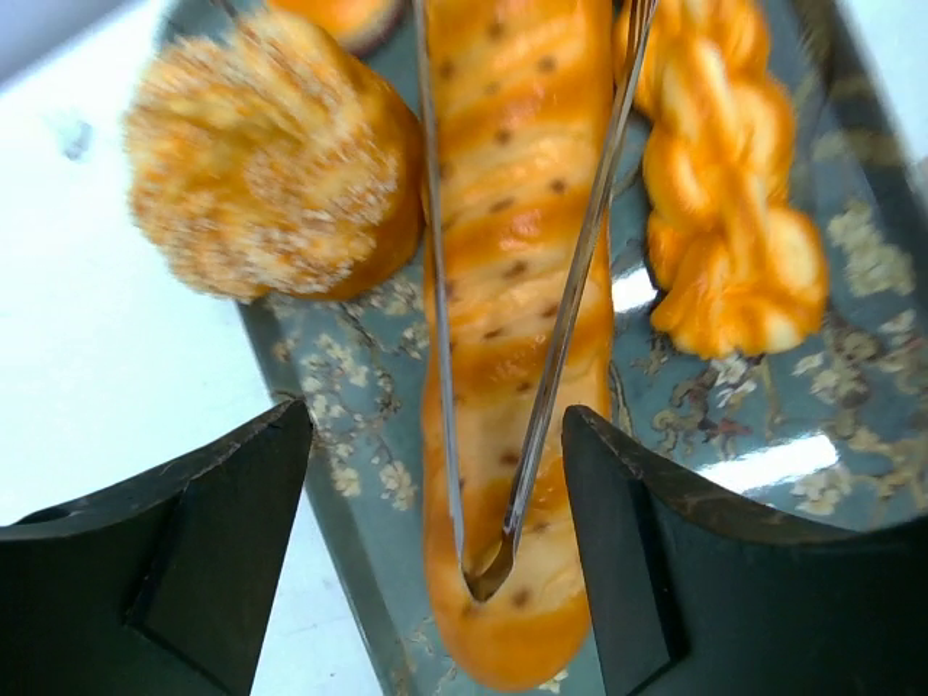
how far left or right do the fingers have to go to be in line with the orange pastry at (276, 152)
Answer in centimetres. left 7.5 centimetres
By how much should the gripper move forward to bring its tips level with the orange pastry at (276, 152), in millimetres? 147 millimetres
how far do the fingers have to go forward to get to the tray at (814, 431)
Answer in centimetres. 5.3 centimetres
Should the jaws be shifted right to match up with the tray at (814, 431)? yes
